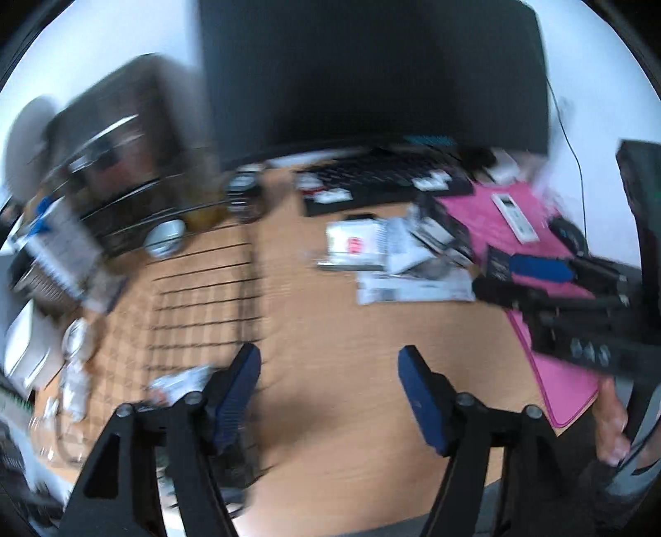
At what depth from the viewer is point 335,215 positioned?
36.7 centimetres

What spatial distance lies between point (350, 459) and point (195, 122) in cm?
46.0

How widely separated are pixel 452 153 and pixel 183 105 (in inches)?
19.39

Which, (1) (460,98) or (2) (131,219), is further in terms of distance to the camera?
(2) (131,219)

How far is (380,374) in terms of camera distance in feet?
0.795

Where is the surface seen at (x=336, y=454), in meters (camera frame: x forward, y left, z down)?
(0.198, -0.002, 0.165)

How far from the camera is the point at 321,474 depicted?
18.7 cm

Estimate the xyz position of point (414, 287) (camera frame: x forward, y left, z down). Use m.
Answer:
(0.284, -0.093, 0.010)

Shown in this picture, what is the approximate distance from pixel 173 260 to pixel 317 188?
0.253 m

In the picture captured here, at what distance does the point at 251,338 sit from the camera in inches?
10.58

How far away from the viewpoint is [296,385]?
9.41 inches

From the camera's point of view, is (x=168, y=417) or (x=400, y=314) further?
(x=400, y=314)

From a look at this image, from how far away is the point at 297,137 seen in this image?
0.859 ft

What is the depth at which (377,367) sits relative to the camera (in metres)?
0.247

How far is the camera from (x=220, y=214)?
0.360 m

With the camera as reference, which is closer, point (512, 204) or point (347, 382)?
point (347, 382)

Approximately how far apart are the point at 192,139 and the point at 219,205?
0.387 feet

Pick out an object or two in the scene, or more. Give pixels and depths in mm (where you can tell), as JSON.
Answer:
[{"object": "wire basket", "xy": [198, 298]}, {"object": "pink mat", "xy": [537, 248], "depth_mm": 326}]
